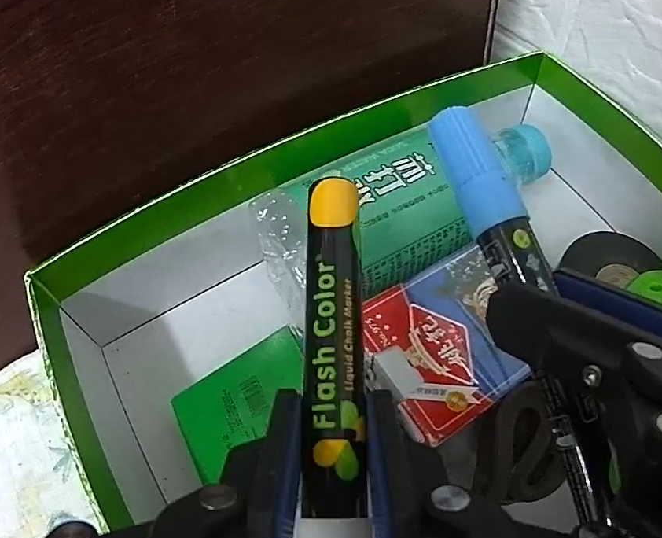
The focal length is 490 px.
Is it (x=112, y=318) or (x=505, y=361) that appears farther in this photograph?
(x=112, y=318)

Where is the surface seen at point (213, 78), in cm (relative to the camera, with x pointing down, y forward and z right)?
(-6.6, 15.4, -4.1)

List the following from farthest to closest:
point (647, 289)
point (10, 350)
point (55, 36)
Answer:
point (10, 350), point (647, 289), point (55, 36)

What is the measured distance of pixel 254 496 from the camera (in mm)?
77

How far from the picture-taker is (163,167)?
16.9cm

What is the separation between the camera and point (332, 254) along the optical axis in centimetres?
12.0

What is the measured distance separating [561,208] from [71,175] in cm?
23.4

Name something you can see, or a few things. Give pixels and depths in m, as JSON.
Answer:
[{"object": "green box", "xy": [149, 222], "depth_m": 0.167}, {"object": "dark wooden board", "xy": [102, 85], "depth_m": 0.130}, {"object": "yellow cap", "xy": [333, 204], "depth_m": 0.130}, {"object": "card pack", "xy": [436, 356], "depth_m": 0.162}]

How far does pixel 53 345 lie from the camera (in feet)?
0.456

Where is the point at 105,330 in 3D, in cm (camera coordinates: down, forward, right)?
(2.6, 19.1, -9.8)

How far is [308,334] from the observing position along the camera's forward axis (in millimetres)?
112

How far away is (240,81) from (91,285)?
95mm

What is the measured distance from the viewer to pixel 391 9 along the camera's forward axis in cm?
17.4

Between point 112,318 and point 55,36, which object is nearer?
point 55,36

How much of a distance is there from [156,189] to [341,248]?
90 mm

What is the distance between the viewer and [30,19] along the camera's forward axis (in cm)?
10.1

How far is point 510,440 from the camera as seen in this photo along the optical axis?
0.148m

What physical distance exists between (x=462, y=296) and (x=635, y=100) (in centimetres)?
13.3
